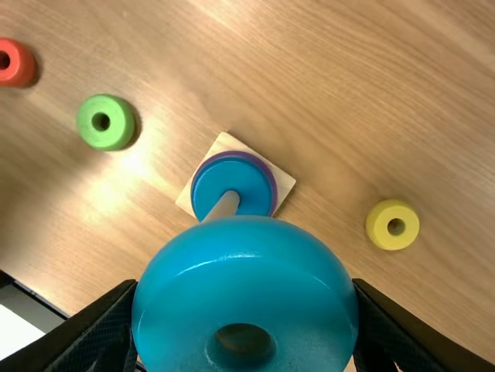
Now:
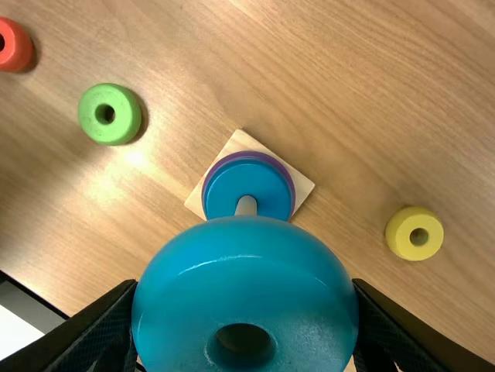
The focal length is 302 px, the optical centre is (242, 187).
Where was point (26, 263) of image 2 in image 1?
[28, 265]
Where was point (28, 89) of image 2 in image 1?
[30, 102]
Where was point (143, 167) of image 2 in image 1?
[137, 170]
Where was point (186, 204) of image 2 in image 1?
[177, 203]
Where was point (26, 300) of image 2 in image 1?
[28, 302]
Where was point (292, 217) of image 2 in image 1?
[276, 212]
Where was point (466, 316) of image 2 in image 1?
[448, 304]
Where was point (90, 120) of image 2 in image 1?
[88, 128]
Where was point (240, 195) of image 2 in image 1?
[224, 190]
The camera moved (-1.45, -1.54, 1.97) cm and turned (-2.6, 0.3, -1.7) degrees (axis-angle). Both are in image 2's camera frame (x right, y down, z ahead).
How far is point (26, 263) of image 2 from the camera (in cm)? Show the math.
Match in image 1: (28, 265)
Lens distortion: small
Corrected for the turn = (28, 265) rotated by (2.6, -0.3, 1.7) degrees = (26, 244)
Disparity in y = 244 - 263 = -19 px
Pixels from centre = 244 - 187 = 57 px
Depth = (focal length * move down - pixels from centre * move ahead) / disparity = (302 * (-1.54) - 57 * 1.97) / (-19) = (-465.08 - 112.29) / (-19) = -577.37 / (-19) = 30.4 cm
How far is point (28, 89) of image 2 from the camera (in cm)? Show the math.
Match in image 1: (30, 102)
Lens distortion: small
Corrected for the turn = (30, 102) rotated by (2.6, -0.3, 1.7) degrees = (27, 80)
Disparity in y = 80 - 89 = -9 px, too small to triangulate
Depth by eye ≈ 27.2 cm
